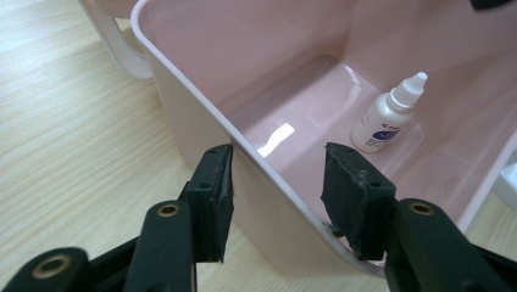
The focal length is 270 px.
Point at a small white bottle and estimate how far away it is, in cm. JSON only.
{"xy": [388, 113], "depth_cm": 20.6}
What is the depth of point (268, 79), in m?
0.259
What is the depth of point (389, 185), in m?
0.069
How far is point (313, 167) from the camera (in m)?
0.231
